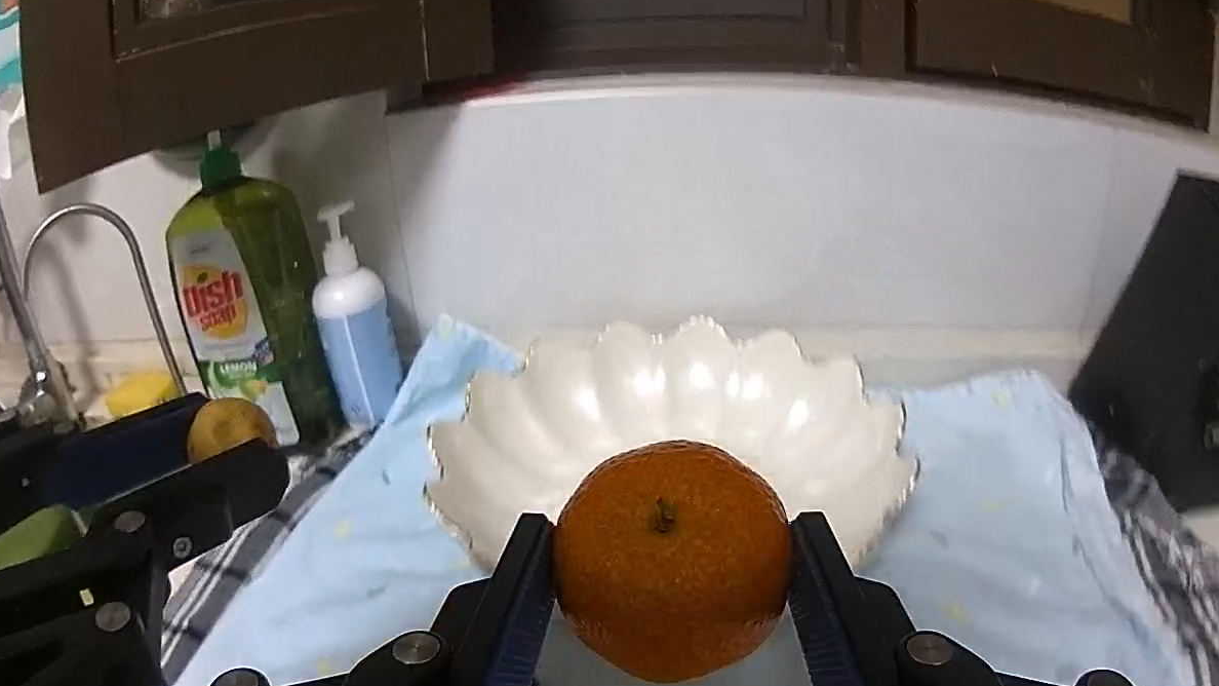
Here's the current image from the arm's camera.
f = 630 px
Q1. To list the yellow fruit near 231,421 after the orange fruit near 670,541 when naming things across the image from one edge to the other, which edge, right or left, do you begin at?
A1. right

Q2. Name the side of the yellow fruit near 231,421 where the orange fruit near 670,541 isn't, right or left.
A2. left

